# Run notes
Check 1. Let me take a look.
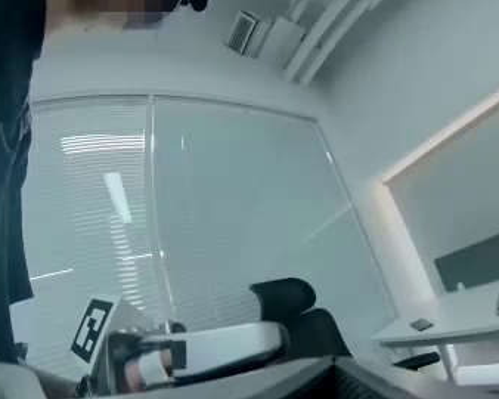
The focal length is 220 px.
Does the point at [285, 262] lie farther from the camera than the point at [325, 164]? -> no
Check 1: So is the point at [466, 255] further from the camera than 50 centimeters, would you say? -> yes
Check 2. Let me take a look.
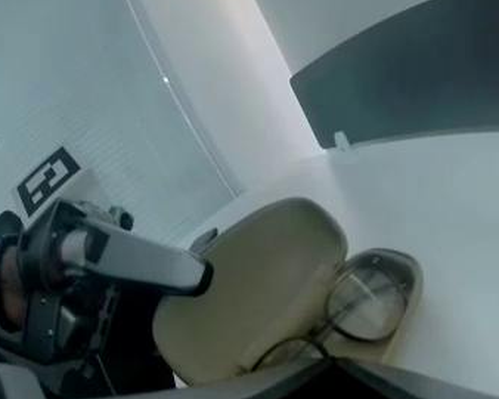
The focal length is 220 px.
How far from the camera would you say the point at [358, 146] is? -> 56.2 centimeters from the camera.
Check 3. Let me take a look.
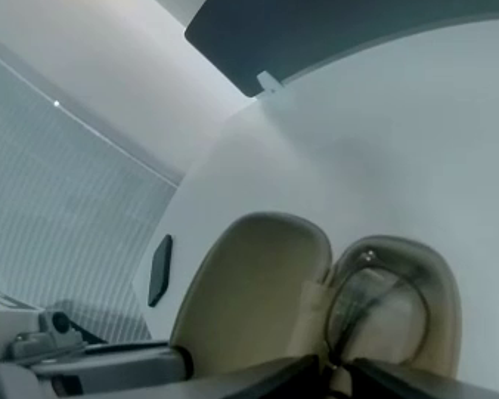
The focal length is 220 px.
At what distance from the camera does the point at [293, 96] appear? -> Somewhere near 43.3 centimeters.
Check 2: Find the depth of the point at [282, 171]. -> Close to 79.3 centimeters.
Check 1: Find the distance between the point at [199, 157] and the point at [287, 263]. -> Estimated: 71.6 centimeters.
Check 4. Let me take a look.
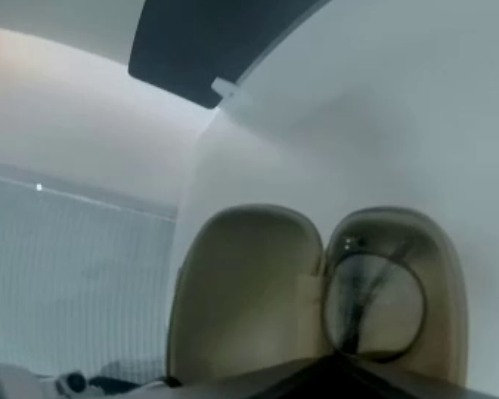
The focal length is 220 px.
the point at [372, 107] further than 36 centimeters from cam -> no
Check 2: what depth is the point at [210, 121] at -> The depth is 85.3 centimeters.
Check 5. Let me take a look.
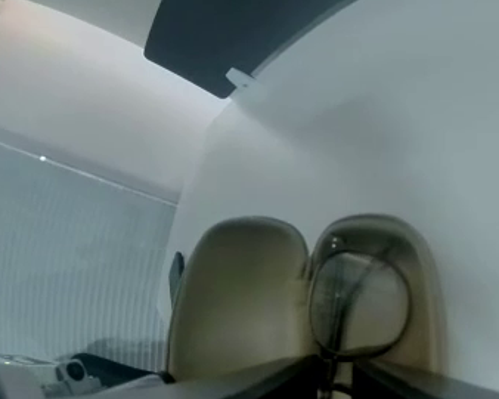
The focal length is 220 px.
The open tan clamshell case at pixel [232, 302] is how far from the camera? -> Looks like 13.4 centimeters.
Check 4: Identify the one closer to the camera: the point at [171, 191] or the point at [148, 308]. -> That would be the point at [148, 308].
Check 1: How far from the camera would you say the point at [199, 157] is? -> Looks like 126.0 centimeters.
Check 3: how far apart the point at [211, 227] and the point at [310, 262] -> 25.8 centimeters
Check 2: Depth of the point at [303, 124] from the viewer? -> It's roughly 95.0 centimeters from the lens.
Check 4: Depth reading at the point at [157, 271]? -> Roughly 74.2 centimeters from the viewpoint.
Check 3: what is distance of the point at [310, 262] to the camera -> Estimated at 12.5 centimeters.
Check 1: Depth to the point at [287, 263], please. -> 107.0 centimeters from the camera.
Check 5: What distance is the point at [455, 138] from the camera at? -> The point at [455, 138] sits about 9.2 centimeters away.
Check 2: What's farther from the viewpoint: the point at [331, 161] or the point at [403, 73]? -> That's the point at [331, 161].
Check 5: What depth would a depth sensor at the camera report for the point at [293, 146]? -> 24.6 centimeters.
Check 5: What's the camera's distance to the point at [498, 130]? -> Depth: 7.1 centimeters.
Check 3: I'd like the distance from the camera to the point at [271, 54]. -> Roughly 46.3 centimeters.
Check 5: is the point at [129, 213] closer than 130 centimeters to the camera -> yes
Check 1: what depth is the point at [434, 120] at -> 108.6 centimeters, roughly.
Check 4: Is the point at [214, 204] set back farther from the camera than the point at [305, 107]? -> yes
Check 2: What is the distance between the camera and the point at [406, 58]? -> I'd say 32.9 centimeters.
